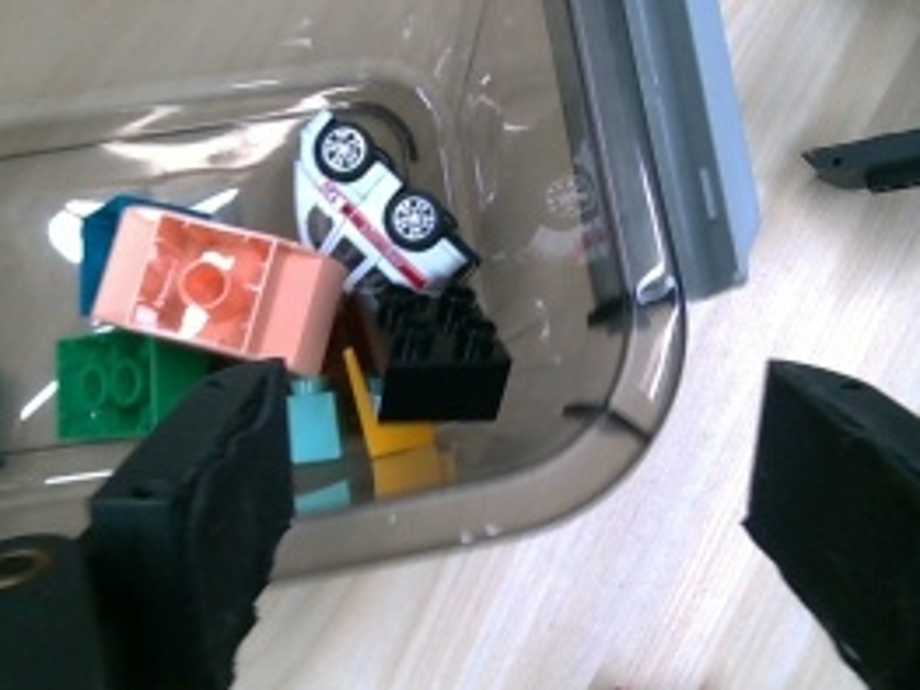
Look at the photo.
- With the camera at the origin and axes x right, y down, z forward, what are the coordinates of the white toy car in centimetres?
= (-2.3, -4.3, 21.4)
